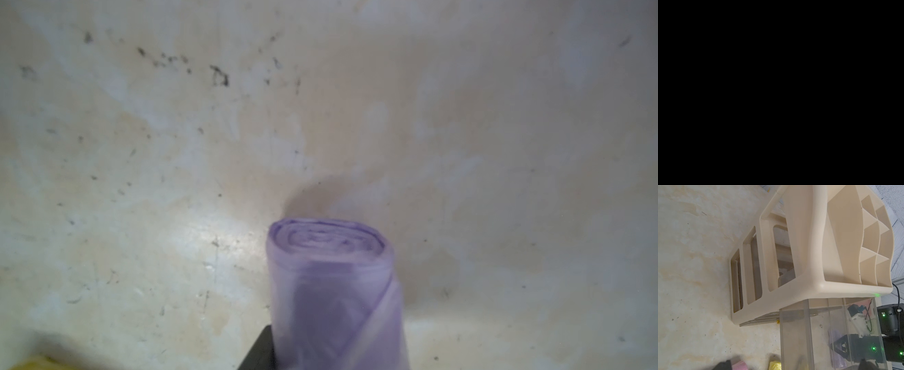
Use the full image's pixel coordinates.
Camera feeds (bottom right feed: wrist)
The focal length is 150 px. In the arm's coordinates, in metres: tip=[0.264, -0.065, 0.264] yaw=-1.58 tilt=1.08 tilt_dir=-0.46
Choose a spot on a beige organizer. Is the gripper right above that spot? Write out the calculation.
Beige organizer: at (803, 232)
Where the gripper would land: (703, 360)
Gap right in the image ≈ 0.028 m
Gap up in the image ≈ 0.124 m
Image right, in the arm's axes = (cos(yaw), sin(yaw)) = (cos(-1.58), sin(-1.58)) = (-0.009, -1.000)
Image up, in the arm's axes = (-sin(yaw), cos(yaw)) = (1.000, -0.009)
Move = gap right × image right + gap up × image up = 0.028 × (-0.009, -1.000) + 0.124 × (1.000, -0.009) = (0.124, -0.029) m
New position = tip + move = (0.264, -0.065) + (0.124, -0.029) = (0.388, -0.094) m
Distance to move = √(0.124² + (-0.029)²) = 0.127 m
Lined up (within 0.02 m)? 0.127 ≥ 0.02, so no
